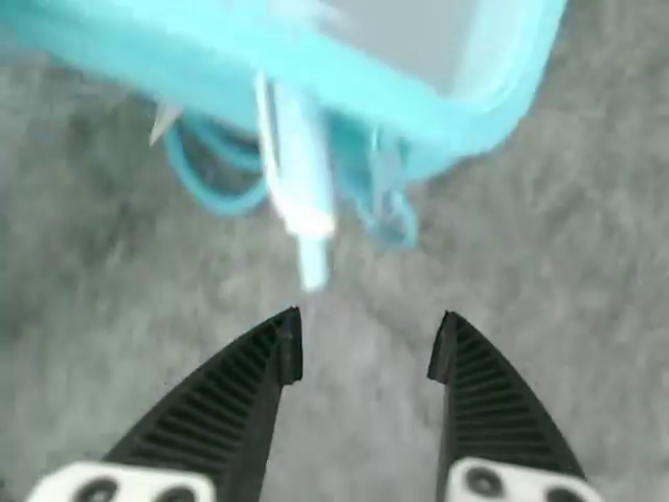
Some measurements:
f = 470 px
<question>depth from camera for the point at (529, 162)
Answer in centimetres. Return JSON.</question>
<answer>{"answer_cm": 17.5}</answer>
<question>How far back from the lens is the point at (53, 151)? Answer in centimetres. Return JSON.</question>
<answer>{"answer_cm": 17.6}</answer>
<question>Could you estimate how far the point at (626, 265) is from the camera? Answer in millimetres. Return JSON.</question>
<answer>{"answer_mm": 189}</answer>
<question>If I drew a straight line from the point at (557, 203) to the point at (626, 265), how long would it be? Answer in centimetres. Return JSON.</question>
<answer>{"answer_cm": 4.1}</answer>
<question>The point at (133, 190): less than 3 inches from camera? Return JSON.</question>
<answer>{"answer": false}</answer>
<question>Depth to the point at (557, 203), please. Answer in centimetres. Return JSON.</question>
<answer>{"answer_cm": 18.0}</answer>
